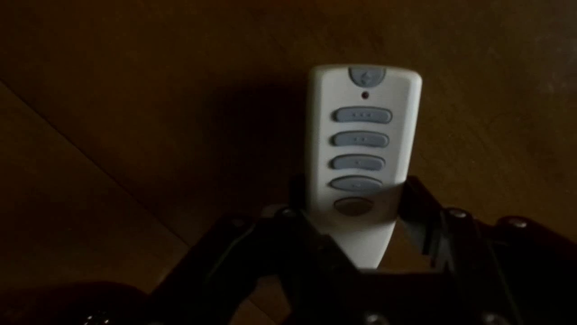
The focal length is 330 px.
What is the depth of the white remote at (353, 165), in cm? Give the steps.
Real span: about 4.7 cm
Edges: (305, 159), (407, 172)
Span in pixels = sqrt((407 - 305)^2 + (172 - 159)^2) = 103 px
Distance = focal length * real span / span in pixels = 330 * 4.7 / 103 = 15.1 cm
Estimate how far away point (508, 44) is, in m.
0.167
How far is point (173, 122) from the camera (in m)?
0.192
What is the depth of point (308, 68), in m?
0.176
